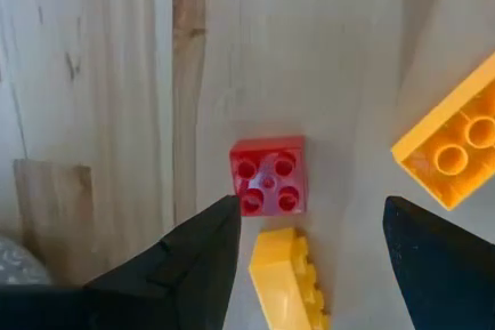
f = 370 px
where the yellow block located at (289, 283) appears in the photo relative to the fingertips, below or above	below
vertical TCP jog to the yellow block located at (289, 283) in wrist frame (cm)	down by 6
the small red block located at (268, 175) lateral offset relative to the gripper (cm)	left by 2
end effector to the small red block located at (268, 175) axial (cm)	5
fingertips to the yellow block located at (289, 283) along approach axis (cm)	4
